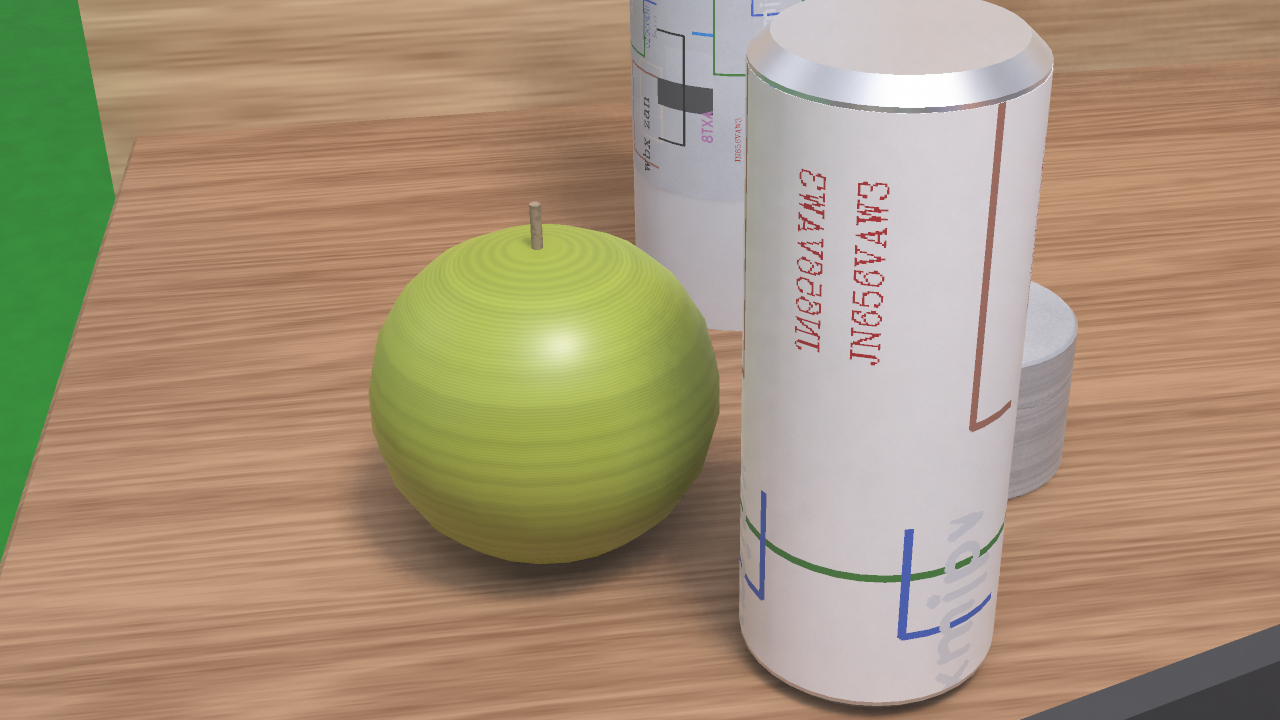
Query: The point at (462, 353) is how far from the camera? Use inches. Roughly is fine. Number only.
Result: 14
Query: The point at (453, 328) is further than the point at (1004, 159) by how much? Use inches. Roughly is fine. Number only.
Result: 3
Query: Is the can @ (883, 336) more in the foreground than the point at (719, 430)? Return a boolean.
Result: true
